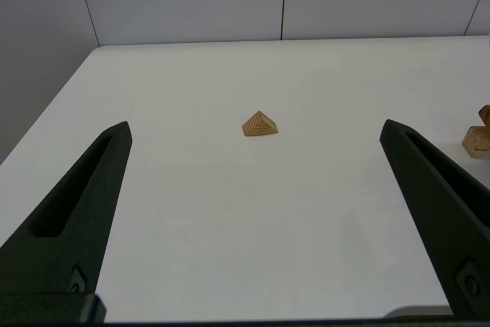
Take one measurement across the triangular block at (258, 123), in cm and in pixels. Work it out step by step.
True size ≈ 4.4 cm
Edge pixels: (242, 126), (273, 121)
Size in pixels = √((273 − 242)² + (126 − 121)²) = 31 px
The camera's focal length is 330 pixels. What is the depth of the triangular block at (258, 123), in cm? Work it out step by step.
Distance from the camera = focal length × true size / size in pixels = 330 × 4.4 / 31 = 46.8 cm
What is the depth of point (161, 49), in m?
0.69
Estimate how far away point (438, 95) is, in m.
0.53
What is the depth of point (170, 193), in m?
0.38
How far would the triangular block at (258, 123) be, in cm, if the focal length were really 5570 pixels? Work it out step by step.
Distance from the camera = focal length × true size / size in pixels = 5570 × 4.4 / 31 = 790.6 cm
